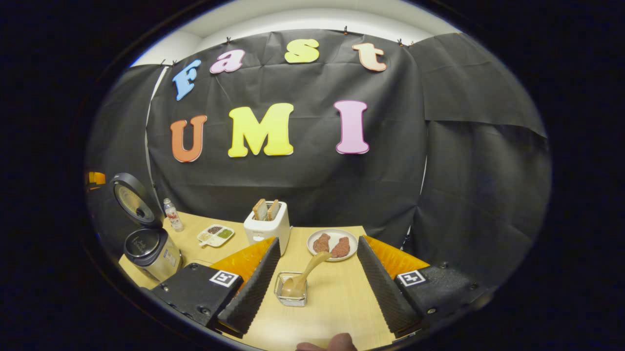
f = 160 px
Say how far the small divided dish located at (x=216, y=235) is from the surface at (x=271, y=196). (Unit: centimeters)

My estimate is 37.8 cm.

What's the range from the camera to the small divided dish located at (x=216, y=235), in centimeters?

The small divided dish located at (x=216, y=235) sits about 58.1 cm away.

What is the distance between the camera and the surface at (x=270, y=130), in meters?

About 0.762 m from the camera.

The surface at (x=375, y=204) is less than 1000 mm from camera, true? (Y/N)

Y

